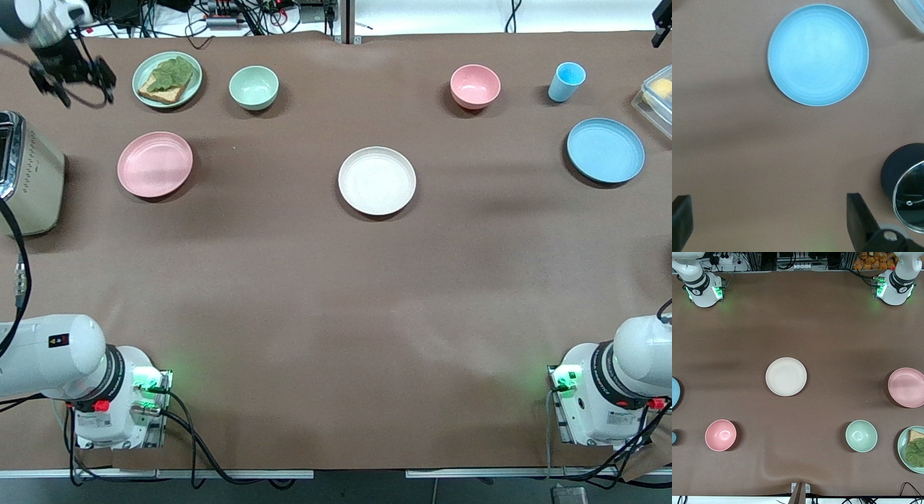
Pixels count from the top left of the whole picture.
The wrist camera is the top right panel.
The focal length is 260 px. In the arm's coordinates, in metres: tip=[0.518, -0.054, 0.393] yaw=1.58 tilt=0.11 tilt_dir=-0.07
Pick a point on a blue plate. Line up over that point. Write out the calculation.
Blue plate: at (819, 54)
Spot straight below the gripper: (782, 89)
Gap right in the image ≈ 0.077 m
Gap up in the image ≈ 0.068 m
Image right, in the arm's axes = (cos(yaw), sin(yaw)) = (cos(1.58), sin(1.58)) = (-0.009, 1.000)
Image up, in the arm's axes = (-sin(yaw), cos(yaw)) = (-1.000, -0.009)
Move = gap right × image right + gap up × image up = 0.077 × (-0.009, 1.000) + 0.068 × (-1.000, -0.009) = (-0.069, 0.076) m
Goal = tip + move = (0.518, -0.054) + (-0.069, 0.076) = (0.449, 0.022) m
Length of the move = √((-0.069)² + 0.076²) = 0.103 m
Lined up already (within 0.02 m)? 0.103 ≥ 0.02, so no
